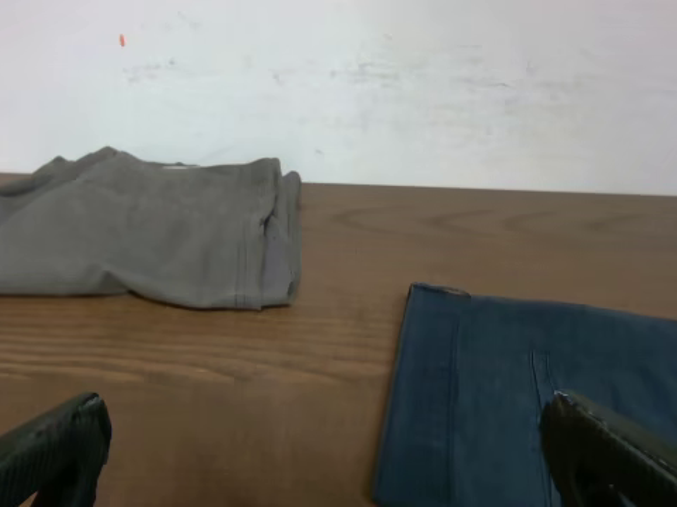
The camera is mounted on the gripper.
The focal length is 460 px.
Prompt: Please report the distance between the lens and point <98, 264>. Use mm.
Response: It's roughly 368 millimetres from the lens.

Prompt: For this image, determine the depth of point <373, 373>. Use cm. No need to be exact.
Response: Approximately 33 centimetres.

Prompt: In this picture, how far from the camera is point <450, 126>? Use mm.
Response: The camera is 579 millimetres from point <450, 126>.

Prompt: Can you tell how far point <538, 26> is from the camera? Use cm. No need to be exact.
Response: Close to 52 centimetres.

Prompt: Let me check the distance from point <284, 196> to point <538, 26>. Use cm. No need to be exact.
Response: It's about 35 centimetres.

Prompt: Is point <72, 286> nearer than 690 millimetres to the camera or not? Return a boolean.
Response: true

